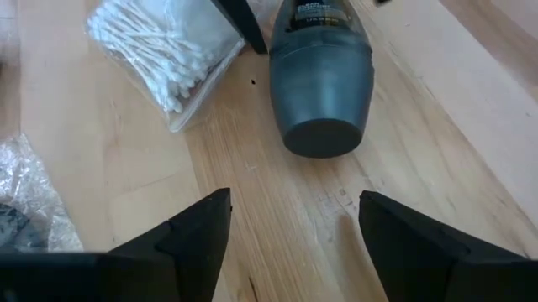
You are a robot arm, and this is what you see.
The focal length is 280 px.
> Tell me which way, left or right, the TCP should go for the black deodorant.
Right
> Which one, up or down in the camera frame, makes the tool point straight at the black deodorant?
Up
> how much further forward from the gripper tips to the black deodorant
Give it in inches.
Approx. 0.6 inches
